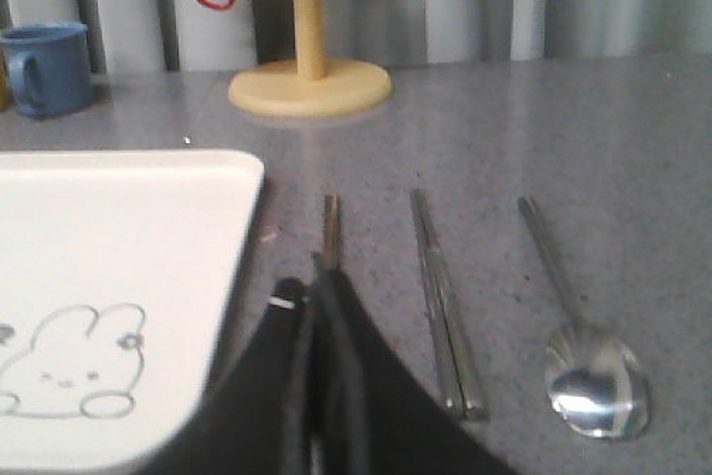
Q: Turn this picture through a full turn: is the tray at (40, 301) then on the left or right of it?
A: left
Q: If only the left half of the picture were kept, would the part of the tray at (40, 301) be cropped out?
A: no
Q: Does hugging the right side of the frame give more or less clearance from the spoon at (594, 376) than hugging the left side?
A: less
